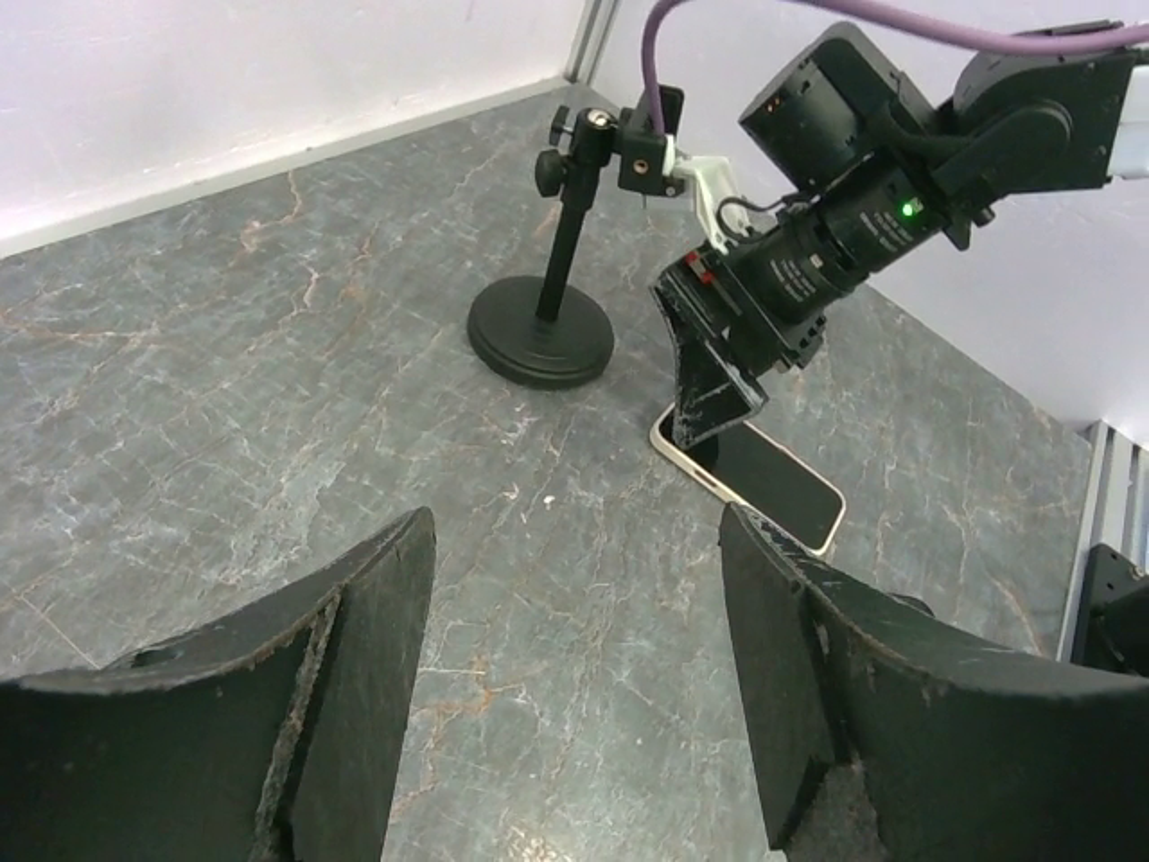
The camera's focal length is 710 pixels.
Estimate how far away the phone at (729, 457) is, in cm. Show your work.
Physical size: about 15.3 cm
Edges: (662, 413), (835, 528)
Size in the image = sqrt((835 - 662)^2 + (528 - 413)^2) = 208 px
Distance from the camera = focal length * physical size / size in the image = 710 * 15.3 / 208 = 52.2 cm
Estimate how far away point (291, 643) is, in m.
0.08
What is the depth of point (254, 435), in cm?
41.9
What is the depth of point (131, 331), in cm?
43.4
